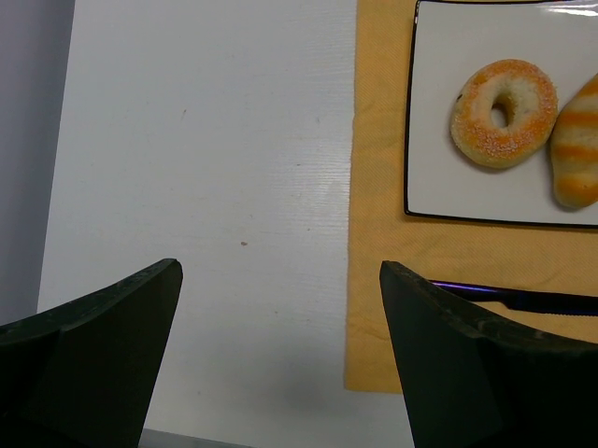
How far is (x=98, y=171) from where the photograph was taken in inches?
17.23

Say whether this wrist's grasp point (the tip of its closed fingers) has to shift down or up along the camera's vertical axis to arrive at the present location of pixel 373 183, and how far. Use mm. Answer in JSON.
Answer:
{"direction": "up", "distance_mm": 61}

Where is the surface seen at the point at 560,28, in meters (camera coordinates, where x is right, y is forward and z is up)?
(0.251, 0.340, 0.186)

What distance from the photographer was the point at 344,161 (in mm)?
381

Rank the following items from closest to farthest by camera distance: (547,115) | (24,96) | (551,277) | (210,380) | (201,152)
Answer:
(547,115) → (551,277) → (210,380) → (201,152) → (24,96)

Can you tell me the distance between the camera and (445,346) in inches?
3.48

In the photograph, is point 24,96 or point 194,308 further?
point 24,96

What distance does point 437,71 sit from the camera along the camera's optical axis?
0.358m

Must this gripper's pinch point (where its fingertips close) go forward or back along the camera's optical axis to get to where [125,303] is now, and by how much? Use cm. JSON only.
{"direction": "back", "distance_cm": 4.7}

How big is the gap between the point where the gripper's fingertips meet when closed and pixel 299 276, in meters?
0.232

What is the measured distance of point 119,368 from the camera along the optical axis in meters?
0.100

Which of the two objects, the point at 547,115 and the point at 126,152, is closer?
the point at 547,115

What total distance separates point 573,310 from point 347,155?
252 mm

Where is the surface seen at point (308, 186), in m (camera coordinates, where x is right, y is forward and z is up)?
(0.018, 0.385, 0.043)

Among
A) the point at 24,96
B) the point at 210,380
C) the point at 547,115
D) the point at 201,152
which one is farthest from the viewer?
the point at 24,96

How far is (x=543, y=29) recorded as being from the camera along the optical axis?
0.343 metres

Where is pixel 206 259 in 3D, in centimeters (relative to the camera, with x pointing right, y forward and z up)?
(-9.3, 40.0, -3.5)

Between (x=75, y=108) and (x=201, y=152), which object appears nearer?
(x=201, y=152)

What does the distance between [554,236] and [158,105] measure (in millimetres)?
438

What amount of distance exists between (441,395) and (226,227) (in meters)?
0.330

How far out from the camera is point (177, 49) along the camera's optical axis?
1.417 ft

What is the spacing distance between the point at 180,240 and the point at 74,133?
19.9cm

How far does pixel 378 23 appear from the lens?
0.385 m

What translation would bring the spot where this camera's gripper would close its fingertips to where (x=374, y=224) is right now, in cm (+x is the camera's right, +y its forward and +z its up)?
(8.7, 21.7, 2.0)

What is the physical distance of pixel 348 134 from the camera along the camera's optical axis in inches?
15.06

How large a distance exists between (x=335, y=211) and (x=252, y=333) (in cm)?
15.4

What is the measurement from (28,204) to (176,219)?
201 millimetres
